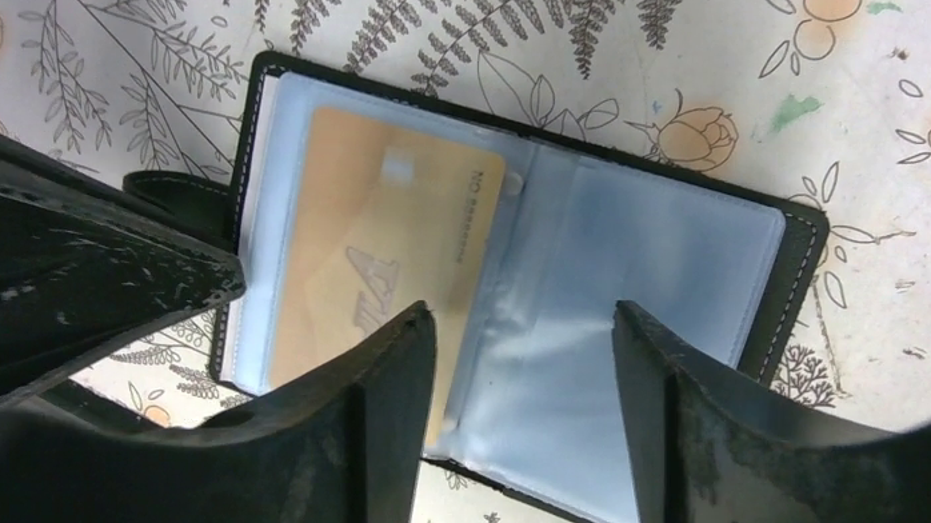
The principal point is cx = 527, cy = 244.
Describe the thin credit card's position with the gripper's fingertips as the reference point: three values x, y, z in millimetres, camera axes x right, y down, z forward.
(-32, -33, 3)
